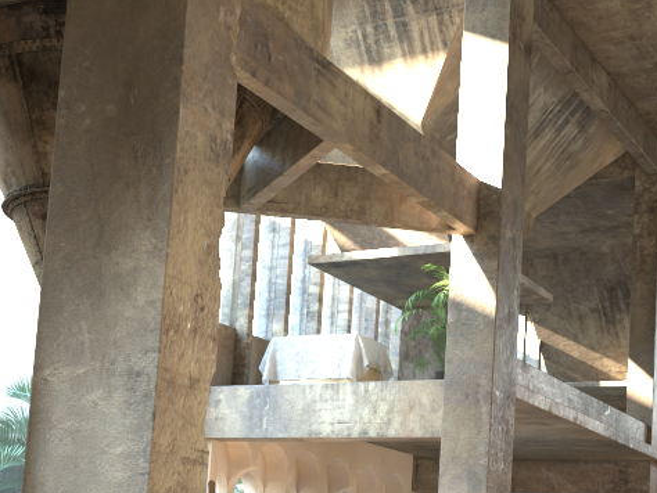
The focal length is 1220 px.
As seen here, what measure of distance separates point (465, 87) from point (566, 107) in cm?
466

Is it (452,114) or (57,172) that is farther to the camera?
(452,114)

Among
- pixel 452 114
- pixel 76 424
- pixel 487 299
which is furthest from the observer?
pixel 452 114

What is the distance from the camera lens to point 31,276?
58.0 meters

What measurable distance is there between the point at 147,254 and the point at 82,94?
1381mm

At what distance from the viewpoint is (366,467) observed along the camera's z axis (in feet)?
66.3

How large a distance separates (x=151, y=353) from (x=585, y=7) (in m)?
11.0

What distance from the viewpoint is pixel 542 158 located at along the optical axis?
19.9 meters

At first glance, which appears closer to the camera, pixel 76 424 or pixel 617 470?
pixel 76 424

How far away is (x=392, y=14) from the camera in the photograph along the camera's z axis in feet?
55.3

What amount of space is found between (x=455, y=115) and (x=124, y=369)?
1059cm

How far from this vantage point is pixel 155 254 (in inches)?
315

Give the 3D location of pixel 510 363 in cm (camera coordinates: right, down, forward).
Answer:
(217, 139, 1451)

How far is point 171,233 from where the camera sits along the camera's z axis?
7997mm

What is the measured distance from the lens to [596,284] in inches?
1050

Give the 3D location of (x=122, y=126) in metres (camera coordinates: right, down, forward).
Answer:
(-1.39, -0.79, 8.43)

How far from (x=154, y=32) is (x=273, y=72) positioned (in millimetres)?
2542

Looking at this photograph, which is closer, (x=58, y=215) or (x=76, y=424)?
(x=76, y=424)

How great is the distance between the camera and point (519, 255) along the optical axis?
1496 centimetres

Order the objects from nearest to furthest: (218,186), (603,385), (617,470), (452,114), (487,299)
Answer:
(218,186)
(487,299)
(452,114)
(617,470)
(603,385)

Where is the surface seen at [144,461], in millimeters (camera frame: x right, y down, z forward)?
(-1166, 1358, 7601)

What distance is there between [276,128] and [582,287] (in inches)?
587

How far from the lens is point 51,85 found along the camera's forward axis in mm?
11085
